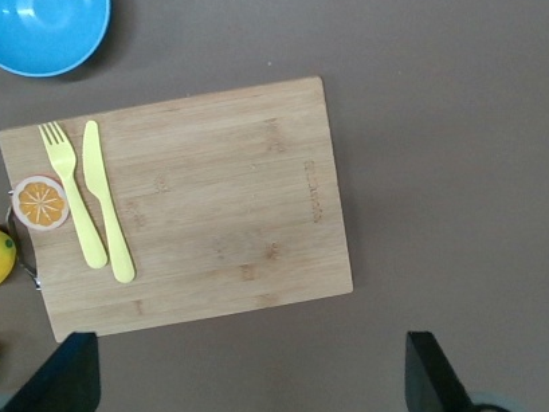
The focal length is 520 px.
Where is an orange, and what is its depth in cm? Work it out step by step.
Location: (38, 200)
Opposite edges: (12, 203), (66, 203)
Span in the image = 66 − 12 = 54 px
Physical span ≈ 5.4 cm
Depth = focal length × physical span ÷ span in the image = 520 × 5.4 ÷ 54 = 52.0 cm
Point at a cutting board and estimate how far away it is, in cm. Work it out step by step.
Location: (223, 181)
Opposite edges: (29, 235), (336, 184)
Span in the image = √((336 − 29)² + (235 − 184)²) = 311 px
Physical span ≈ 32.3 cm
Depth = focal length × physical span ÷ span in the image = 520 × 32.3 ÷ 311 = 54.0 cm
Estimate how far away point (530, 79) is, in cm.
54.4
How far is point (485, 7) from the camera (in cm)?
52.8
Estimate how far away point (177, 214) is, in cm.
54.0
